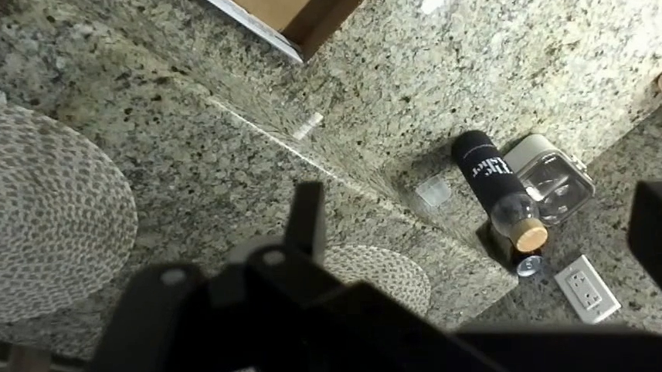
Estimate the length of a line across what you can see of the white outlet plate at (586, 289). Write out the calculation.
Actual size ≈ 7.2 cm
Opposite edges: (569, 303), (603, 280)
Apparent size = √((603 - 569)² + (303 - 280)²) = 41 px
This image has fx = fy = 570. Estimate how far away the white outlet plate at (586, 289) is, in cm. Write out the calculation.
Distance from the camera = focal length × actual size / apparent size = 570 × 7.2 / 41 = 100.1 cm
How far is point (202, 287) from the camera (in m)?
0.109
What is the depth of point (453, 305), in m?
1.081
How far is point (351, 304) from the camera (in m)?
0.093
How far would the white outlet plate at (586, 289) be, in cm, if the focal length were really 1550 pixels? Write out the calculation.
Distance from the camera = focal length × actual size / apparent size = 1550 × 7.2 / 41 = 272.2 cm
